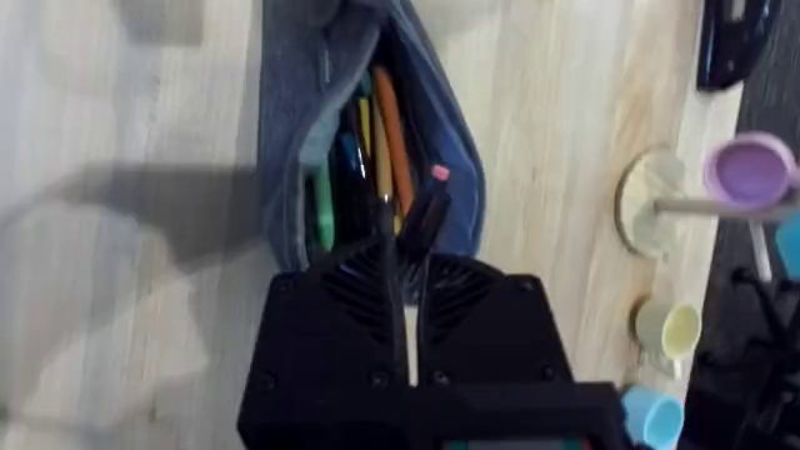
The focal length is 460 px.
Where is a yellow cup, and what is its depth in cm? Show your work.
Position in the image: (669, 331)
Edge pixels: (637, 311), (694, 347)
Size in the image = √((694 − 637)² + (347 − 311)²) = 67 px
True size ≈ 6.3 cm
Distance = focal length × true size / size in the image = 460 × 6.3 / 67 = 43.3 cm
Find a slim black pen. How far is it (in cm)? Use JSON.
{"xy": [425, 225], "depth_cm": 18.9}
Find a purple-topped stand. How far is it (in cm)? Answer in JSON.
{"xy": [750, 169], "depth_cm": 35.7}
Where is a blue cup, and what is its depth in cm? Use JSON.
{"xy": [650, 419], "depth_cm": 44.1}
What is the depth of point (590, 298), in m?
0.43
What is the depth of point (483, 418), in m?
0.10
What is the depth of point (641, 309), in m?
0.45
